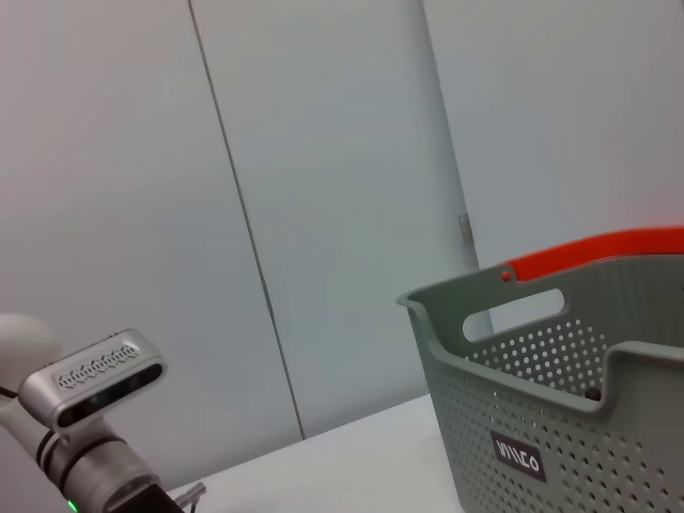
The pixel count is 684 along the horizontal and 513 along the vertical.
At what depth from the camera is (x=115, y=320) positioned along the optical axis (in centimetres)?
79.6

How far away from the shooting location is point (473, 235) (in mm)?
908

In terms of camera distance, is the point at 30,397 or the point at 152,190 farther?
the point at 152,190

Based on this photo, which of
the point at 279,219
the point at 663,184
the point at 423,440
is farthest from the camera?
the point at 279,219

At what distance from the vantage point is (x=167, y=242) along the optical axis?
810mm

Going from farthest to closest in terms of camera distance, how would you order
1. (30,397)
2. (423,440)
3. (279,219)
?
1. (279,219)
2. (423,440)
3. (30,397)

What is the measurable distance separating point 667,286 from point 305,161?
46.3cm

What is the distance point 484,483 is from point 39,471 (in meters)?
0.561

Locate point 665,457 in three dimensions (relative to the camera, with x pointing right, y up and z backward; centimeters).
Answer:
(14.6, -9.2, -30.2)

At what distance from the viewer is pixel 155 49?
79.3 centimetres

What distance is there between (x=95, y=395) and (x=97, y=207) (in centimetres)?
39.7

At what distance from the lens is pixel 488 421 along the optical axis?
44.5cm

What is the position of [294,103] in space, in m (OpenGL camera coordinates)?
(-0.071, 0.203, -0.849)

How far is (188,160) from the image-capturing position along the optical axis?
0.812m

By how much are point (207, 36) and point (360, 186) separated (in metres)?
0.271

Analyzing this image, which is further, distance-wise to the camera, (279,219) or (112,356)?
(279,219)

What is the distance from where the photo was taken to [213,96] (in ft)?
2.683

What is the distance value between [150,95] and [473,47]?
1.320 feet

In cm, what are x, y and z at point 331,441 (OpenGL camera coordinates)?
(-2.1, -22.7, -80.0)

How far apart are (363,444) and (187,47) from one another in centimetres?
52.8

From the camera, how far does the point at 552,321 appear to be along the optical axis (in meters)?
0.625

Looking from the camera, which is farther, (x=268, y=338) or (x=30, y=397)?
(x=268, y=338)

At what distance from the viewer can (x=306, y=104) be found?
853 mm
